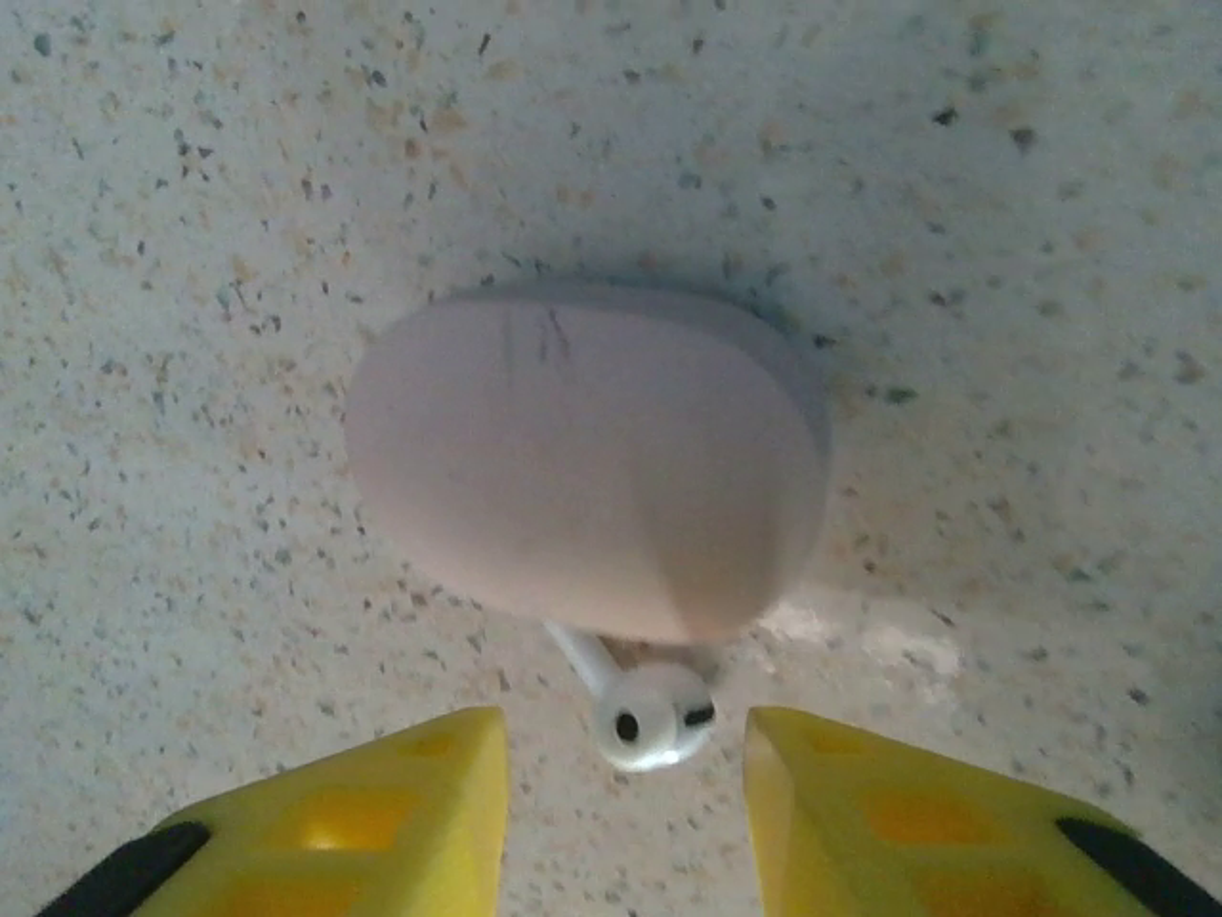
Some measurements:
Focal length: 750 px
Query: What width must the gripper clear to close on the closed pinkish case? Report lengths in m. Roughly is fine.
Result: 0.04 m
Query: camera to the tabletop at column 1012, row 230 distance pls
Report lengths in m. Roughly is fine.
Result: 0.08 m
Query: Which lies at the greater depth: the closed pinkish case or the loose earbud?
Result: the loose earbud
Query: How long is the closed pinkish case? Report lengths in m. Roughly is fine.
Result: 0.06 m
